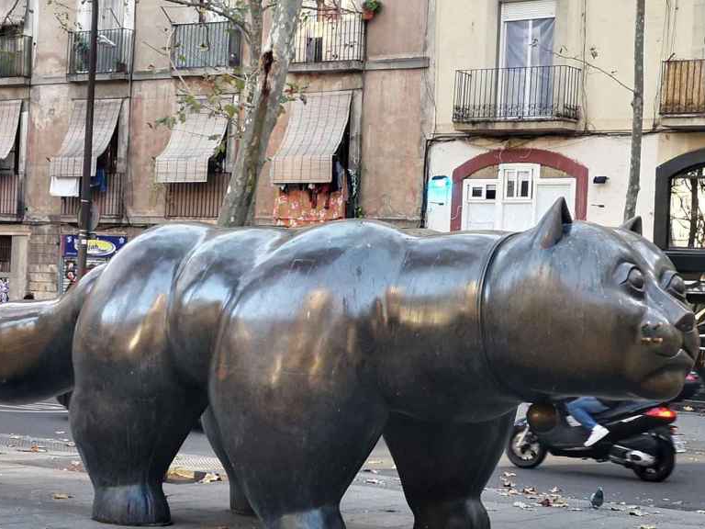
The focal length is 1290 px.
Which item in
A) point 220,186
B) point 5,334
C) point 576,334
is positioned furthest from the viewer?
point 220,186

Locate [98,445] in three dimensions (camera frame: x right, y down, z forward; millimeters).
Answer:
(-1342, 959, 6834)

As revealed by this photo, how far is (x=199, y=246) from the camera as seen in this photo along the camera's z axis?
666 centimetres

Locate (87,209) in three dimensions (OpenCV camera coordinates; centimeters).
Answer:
(-499, -103, 2435)

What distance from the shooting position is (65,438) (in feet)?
47.2

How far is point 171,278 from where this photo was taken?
6.66 m

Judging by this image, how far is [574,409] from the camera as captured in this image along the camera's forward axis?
491 inches

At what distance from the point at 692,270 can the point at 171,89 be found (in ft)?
40.5

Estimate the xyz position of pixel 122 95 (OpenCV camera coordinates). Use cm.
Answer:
(-524, -386, 2946)

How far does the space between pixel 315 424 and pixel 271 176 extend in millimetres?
21687

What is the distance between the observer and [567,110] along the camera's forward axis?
23.9 metres

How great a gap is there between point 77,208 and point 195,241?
78.7ft

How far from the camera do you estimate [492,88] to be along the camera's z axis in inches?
978

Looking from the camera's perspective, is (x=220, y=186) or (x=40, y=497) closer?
(x=40, y=497)

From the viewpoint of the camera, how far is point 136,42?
2923 centimetres

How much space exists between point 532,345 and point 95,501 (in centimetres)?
290

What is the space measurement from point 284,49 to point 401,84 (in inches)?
560

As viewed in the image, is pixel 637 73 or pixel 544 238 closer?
pixel 544 238

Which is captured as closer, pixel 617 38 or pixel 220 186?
pixel 617 38

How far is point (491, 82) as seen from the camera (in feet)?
81.5

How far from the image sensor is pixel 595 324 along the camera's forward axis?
207 inches

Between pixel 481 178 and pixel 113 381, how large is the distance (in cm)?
1909

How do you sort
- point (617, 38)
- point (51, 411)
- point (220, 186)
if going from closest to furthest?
point (51, 411), point (617, 38), point (220, 186)
